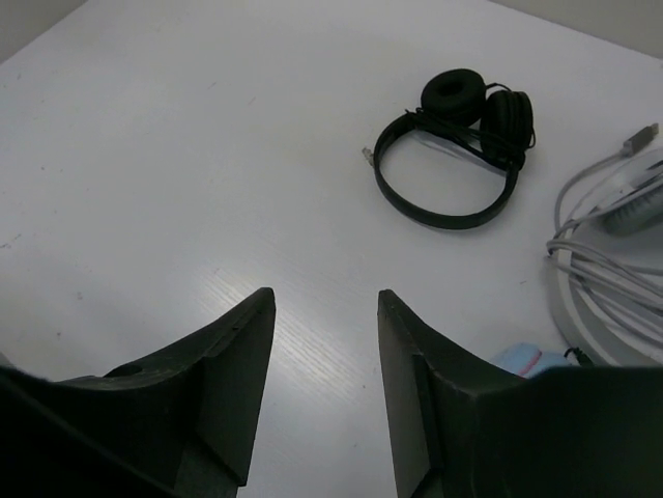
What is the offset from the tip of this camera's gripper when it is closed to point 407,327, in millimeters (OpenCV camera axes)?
(23, 1, -46)

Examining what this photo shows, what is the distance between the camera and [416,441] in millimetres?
72

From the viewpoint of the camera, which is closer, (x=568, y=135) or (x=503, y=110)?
(x=503, y=110)

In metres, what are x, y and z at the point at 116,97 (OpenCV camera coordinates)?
(-0.296, -0.196, 0.531)

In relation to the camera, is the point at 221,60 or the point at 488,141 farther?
the point at 221,60

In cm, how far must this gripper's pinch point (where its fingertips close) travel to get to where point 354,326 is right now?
23.2

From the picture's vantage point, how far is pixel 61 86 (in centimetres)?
54.9

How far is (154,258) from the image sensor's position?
42.1 centimetres

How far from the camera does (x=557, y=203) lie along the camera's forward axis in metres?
0.409

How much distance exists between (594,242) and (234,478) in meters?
0.395

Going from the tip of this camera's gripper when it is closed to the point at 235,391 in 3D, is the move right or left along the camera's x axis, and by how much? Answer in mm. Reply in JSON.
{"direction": "left", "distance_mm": 19}

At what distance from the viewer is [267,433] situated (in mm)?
339

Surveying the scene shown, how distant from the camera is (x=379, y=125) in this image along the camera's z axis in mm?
475

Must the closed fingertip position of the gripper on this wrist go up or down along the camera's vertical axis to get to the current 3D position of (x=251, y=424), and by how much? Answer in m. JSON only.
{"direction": "down", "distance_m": 0.030}

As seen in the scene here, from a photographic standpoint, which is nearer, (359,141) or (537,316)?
(537,316)

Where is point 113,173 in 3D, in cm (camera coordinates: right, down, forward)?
(-26.8, -8.5, 47.5)

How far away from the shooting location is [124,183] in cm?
46.8

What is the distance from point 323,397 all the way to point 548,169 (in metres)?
0.328

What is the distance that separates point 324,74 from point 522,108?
0.251 metres

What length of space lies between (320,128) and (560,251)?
290 millimetres

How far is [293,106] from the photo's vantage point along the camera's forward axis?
498 mm

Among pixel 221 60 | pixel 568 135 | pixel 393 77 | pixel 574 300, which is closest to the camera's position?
pixel 574 300

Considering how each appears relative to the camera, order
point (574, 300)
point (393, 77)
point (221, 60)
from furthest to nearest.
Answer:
point (221, 60) → point (393, 77) → point (574, 300)

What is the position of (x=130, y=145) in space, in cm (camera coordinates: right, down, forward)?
(-25.7, -12.2, 49.2)

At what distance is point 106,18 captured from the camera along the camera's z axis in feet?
1.993

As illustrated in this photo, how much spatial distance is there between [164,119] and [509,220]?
1.391 feet

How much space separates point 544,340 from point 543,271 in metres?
0.067
